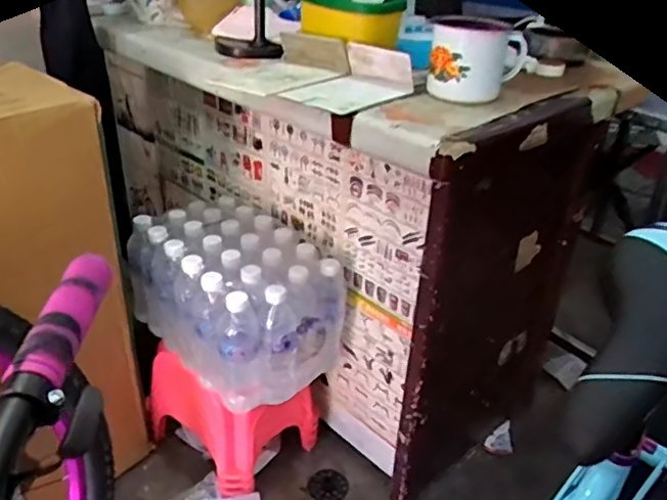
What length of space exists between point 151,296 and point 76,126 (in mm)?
365

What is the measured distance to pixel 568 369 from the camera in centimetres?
143.2

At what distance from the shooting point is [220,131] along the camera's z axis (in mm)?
1180

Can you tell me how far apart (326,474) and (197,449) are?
0.265 meters

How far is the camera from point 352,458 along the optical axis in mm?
1215

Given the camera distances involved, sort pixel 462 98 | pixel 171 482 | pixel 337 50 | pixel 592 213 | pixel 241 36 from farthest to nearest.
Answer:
pixel 592 213 > pixel 171 482 > pixel 241 36 > pixel 337 50 > pixel 462 98

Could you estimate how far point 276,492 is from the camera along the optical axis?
113.7 centimetres

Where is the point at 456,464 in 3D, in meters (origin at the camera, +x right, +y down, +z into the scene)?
(0.253, 0.441, 1.220)

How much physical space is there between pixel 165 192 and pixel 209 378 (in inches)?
24.12

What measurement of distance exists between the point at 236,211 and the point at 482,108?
54.5cm

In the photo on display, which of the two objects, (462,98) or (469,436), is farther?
(469,436)

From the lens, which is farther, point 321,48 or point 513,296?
point 513,296

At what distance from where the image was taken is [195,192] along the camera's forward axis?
52.58 inches

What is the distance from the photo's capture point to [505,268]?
1.081m

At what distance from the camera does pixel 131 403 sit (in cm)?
110.0

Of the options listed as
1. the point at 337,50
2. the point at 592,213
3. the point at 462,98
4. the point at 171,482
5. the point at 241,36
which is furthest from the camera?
the point at 592,213

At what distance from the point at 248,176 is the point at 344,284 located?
0.993ft

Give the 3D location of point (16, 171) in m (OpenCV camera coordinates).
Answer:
(-0.417, -0.104, 0.794)

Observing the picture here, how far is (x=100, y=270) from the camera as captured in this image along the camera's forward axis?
0.450m

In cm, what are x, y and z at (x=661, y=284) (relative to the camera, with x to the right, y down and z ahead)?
(31.7, 3.4, 57.3)

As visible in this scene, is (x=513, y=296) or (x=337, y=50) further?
(x=513, y=296)

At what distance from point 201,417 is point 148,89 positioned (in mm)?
739

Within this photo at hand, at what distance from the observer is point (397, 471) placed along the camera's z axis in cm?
104.4
